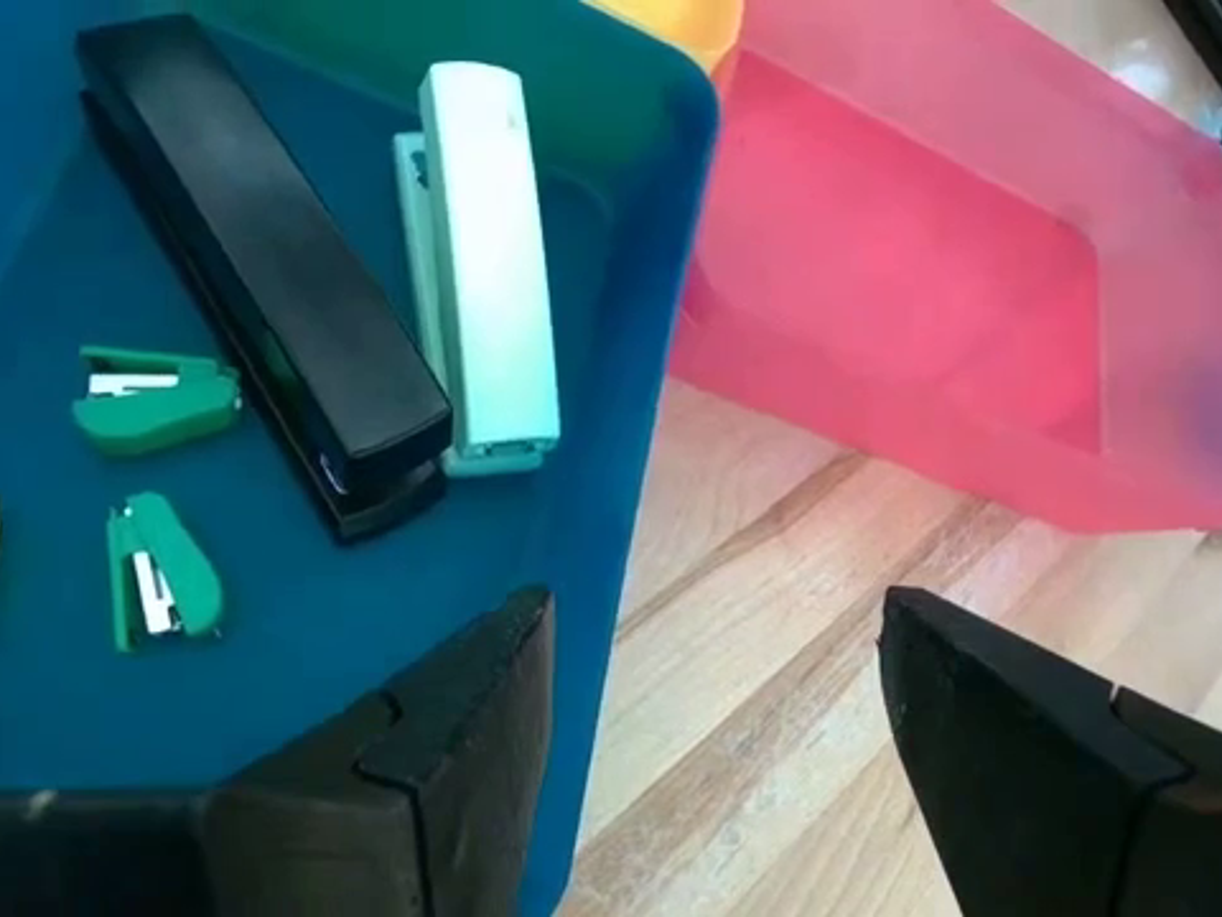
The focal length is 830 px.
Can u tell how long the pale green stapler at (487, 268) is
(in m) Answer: 0.119 meters
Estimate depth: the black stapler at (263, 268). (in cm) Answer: 20.1 centimeters
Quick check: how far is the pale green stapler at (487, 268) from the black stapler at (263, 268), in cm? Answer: 5.9 centimeters
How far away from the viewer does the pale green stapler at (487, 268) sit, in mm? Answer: 233 millimeters
